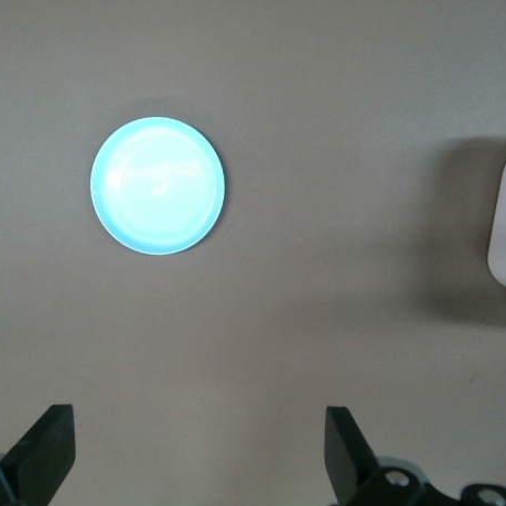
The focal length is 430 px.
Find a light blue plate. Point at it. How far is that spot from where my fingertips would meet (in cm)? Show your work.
Where the fingertips would meet: at (199, 430), depth ~ 16.4 cm
Light blue plate: at (158, 184), depth ~ 59.2 cm
Forward = object depth - fingertip depth = 59.2 - 16.4 = 42.8 cm
Right of the fingertips ~ -8.4 cm
Down from the fingertips ~ -17.9 cm
Straight-line distance = sqrt(forward**2 + right**2 + down**2) = sqrt(42.8**2 + (-8.4)**2 + (-17.9)**2) = 47.1 cm
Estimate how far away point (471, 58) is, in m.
0.550
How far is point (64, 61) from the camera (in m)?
0.576
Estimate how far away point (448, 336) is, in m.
0.610
